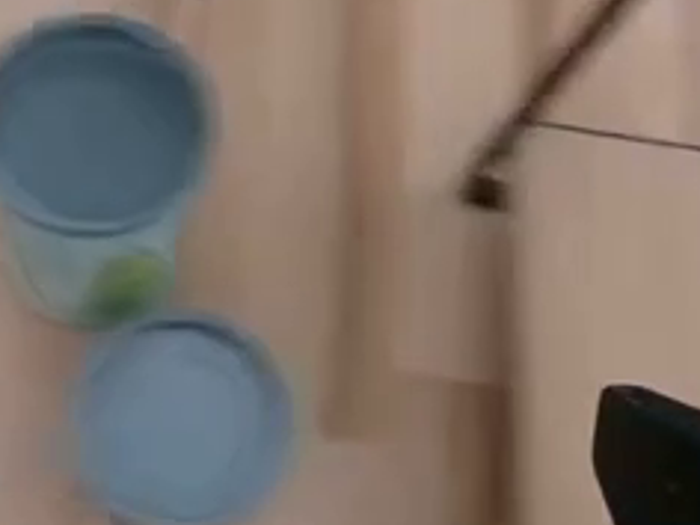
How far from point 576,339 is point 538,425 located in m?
0.030

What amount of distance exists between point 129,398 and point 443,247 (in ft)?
0.431

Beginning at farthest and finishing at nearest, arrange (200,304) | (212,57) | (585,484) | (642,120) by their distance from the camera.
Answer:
(642,120), (212,57), (200,304), (585,484)

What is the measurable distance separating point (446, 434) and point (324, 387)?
4.3cm

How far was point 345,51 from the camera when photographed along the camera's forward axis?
0.373 metres

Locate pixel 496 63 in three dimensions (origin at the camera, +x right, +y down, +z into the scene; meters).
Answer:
(0.056, -0.078, 0.388)

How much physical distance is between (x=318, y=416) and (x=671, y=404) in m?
0.221

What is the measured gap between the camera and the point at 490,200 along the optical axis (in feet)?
1.194

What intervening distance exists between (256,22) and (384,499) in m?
0.183

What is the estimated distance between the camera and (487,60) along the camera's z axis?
15.25 inches

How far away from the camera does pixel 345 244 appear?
13.49 inches

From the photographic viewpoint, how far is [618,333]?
302mm

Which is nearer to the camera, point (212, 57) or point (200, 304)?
point (200, 304)

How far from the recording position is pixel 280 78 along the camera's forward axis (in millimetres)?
361

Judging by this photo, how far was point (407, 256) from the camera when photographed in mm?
348

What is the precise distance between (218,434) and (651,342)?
5.23 inches

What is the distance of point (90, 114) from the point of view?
0.814 ft

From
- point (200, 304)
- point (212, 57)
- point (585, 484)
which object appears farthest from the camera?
point (212, 57)

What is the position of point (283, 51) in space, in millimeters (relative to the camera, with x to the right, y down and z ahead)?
(-26, -80, 366)

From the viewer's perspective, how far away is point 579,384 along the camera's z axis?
29.3 centimetres

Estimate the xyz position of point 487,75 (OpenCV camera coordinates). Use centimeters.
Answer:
(5.2, -7.3, 38.5)

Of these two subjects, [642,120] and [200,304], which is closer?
[200,304]
